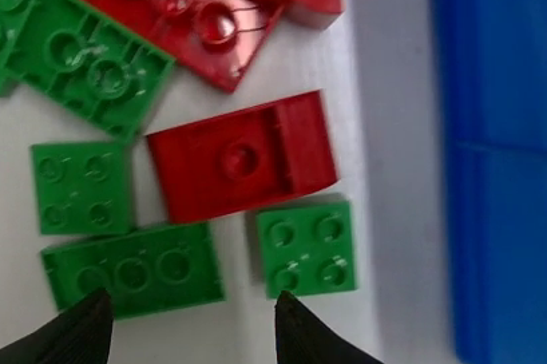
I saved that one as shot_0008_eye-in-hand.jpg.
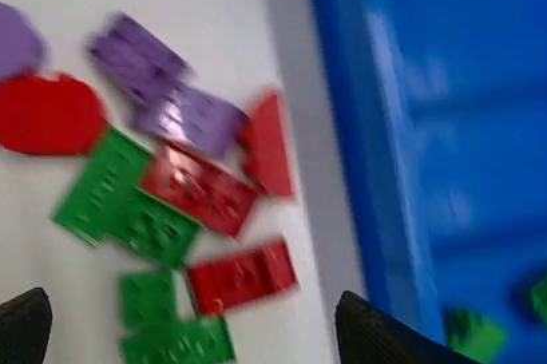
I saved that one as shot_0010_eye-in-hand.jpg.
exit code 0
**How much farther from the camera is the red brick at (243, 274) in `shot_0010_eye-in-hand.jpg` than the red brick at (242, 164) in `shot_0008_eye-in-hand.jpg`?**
5.0 inches

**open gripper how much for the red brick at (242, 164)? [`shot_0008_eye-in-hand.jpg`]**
roughly 1.2 inches

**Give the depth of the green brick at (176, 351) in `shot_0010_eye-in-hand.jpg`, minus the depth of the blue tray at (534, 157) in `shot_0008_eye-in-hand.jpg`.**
7.3 inches

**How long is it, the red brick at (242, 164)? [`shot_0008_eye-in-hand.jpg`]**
roughly 2.3 inches

